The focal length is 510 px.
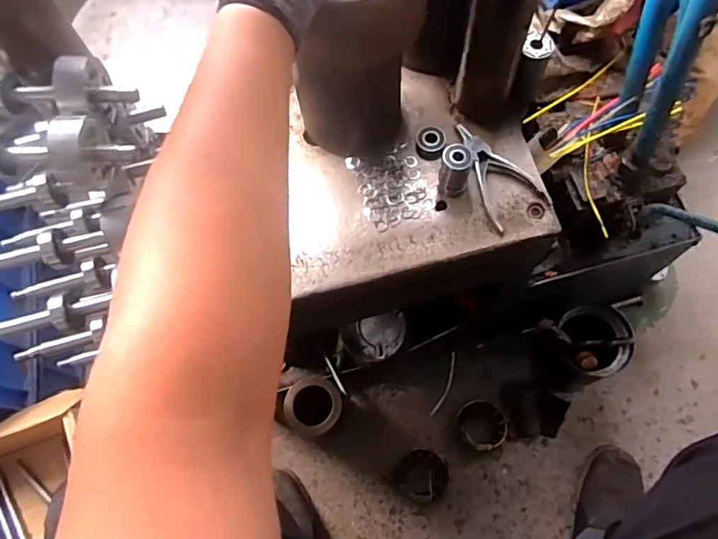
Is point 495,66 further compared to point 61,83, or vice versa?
point 495,66

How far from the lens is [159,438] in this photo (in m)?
0.21

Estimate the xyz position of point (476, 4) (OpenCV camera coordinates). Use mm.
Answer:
(112, -249, 482)

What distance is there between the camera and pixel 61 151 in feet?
1.19

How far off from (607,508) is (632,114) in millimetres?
583

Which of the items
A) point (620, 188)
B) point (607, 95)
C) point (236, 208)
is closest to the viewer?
point (236, 208)

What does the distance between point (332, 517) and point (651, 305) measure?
703mm

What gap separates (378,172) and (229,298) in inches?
14.18

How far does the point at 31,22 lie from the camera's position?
39.7 centimetres

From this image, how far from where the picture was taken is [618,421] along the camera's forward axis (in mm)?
868

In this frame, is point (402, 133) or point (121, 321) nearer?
point (121, 321)

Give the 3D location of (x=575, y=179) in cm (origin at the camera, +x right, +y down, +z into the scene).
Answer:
(28.6, -11.8, 65.3)

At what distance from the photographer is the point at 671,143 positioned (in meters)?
0.67

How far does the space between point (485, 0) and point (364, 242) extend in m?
0.26

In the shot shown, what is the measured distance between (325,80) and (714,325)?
879 mm

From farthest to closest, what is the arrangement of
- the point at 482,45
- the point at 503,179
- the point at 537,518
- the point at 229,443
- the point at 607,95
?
the point at 537,518 → the point at 607,95 → the point at 503,179 → the point at 482,45 → the point at 229,443

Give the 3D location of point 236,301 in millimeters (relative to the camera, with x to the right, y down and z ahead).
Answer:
(-57, 16, 246)

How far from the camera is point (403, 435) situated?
88.8 cm

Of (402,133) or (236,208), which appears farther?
(402,133)

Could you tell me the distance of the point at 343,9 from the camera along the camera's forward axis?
15.20 inches

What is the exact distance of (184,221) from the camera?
0.26m

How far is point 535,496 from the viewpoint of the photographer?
84.0cm

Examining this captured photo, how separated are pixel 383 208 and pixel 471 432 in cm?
47.7
